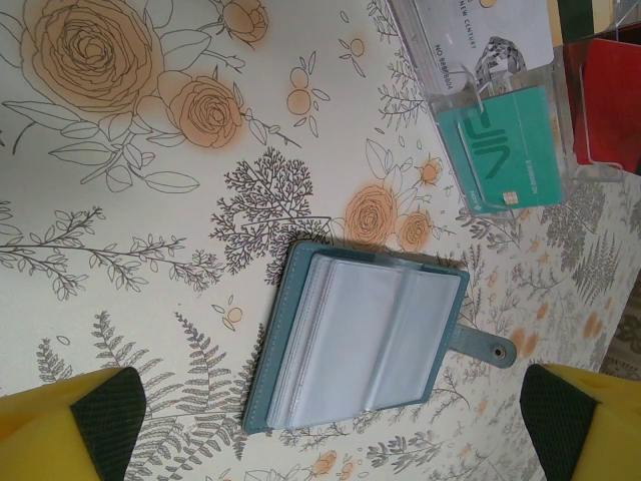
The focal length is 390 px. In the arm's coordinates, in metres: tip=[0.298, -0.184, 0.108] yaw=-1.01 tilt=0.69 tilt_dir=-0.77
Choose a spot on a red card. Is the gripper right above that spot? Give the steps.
Red card: at (613, 69)
Going straight down, the gripper lands at: (190, 273)
Gap right in the image ≈ 0.196 m
Gap up in the image ≈ 0.083 m
Image right, in the arm's axes = (cos(yaw), sin(yaw)) = (cos(-1.01), sin(-1.01)) = (0.532, -0.847)
Image up, in the arm's axes = (-sin(yaw), cos(yaw)) = (0.847, 0.532)
Move = gap right × image right + gap up × image up = 0.196 × (0.532, -0.847) + 0.083 × (0.847, 0.532) = (0.175, -0.122) m
Target = tip + move = (0.298, -0.184) + (0.175, -0.122) = (0.473, -0.306) m
Length of the move = √(0.175² + (-0.122)²) = 0.213 m
Lined up (within 0.02 m)? 0.213 ≥ 0.02, so no
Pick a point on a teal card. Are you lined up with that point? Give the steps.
Teal card: at (508, 144)
Going straight down, the gripper lands at: (190, 273)
Gap right in the image ≈ 0.175 m
Gap up in the image ≈ 0.046 m
Image right, in the arm's axes = (cos(yaw), sin(yaw)) = (cos(-1.01), sin(-1.01)) = (0.532, -0.847)
Image up, in the arm's axes = (-sin(yaw), cos(yaw)) = (0.847, 0.532)
Move = gap right × image right + gap up × image up = 0.175 × (0.532, -0.847) + 0.046 × (0.847, 0.532) = (0.132, -0.124) m
Target = tip + move = (0.298, -0.184) + (0.132, -0.124) = (0.430, -0.308) m
Length of the move = √(0.132² + (-0.124)²) = 0.181 m
Lined up (within 0.02 m)? 0.181 ≥ 0.02, so no
